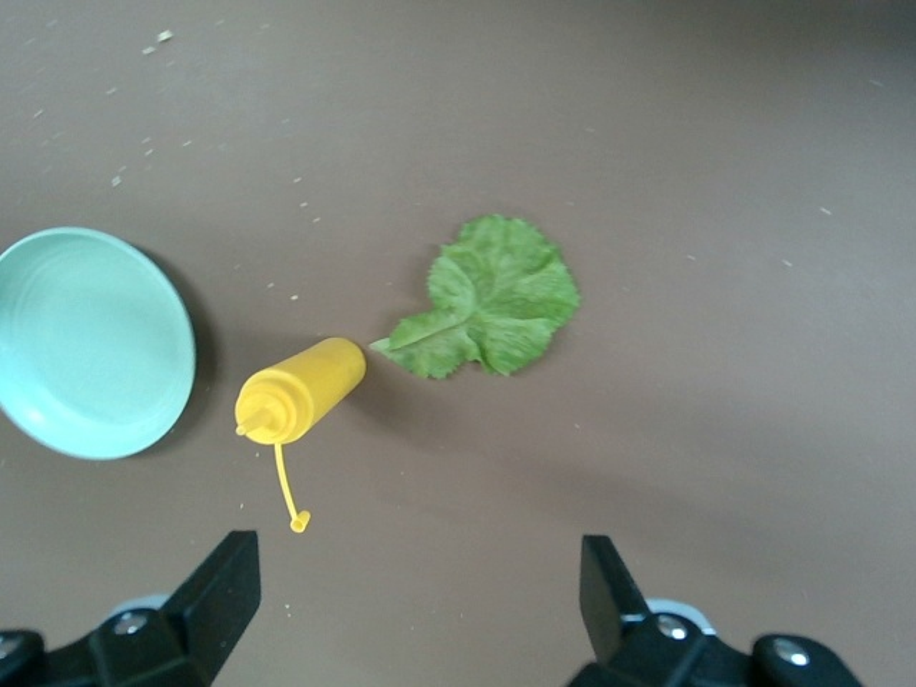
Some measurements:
Q1. After rotating the photo 90 degrees counterclockwise, is the yellow squeeze bottle at (x=281, y=401) lower or higher than the green lettuce leaf?
A. higher
B. lower
A1. B

Q2. If the image gets a direction arrow showing which way the yellow squeeze bottle at (x=281, y=401) must move to reach the gripper, does it point right or left?
A. left
B. right
A2. B

